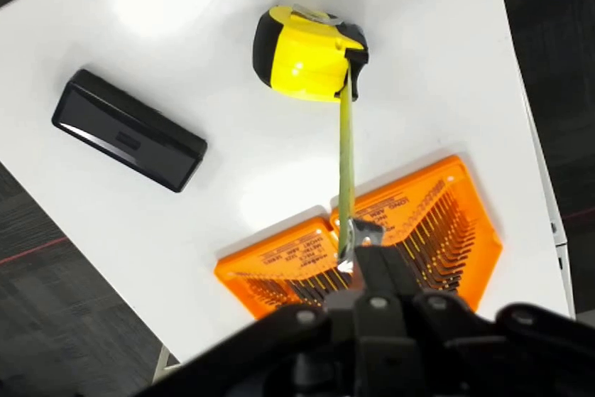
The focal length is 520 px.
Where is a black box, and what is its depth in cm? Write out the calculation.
Location: (128, 128)
Edges: (62, 93), (196, 168)
Size in pixels = √((196 − 62)² + (168 − 93)²) = 154 px
Actual size ≈ 12.0 cm
Distance = focal length × actual size ÷ size in pixels = 520 × 12.0 ÷ 154 = 40.5 cm
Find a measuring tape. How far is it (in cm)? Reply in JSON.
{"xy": [309, 55], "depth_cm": 33.3}
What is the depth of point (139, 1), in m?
0.40
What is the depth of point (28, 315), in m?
2.19
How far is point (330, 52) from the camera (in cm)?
33.4
